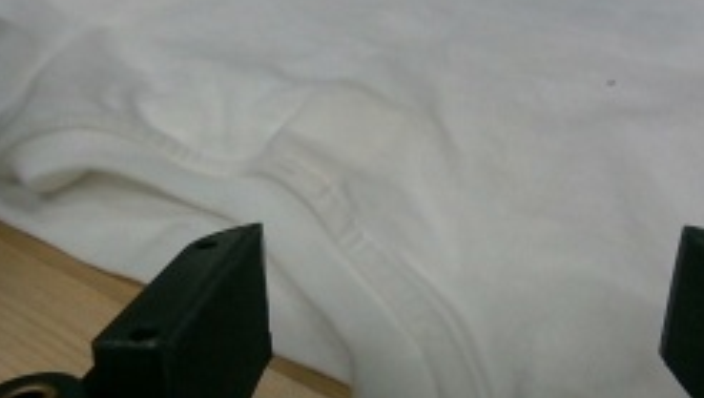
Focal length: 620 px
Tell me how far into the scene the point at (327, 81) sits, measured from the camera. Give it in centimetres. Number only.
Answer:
20.4
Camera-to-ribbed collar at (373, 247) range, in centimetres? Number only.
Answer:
15.2
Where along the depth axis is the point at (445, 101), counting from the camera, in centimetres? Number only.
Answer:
19.0
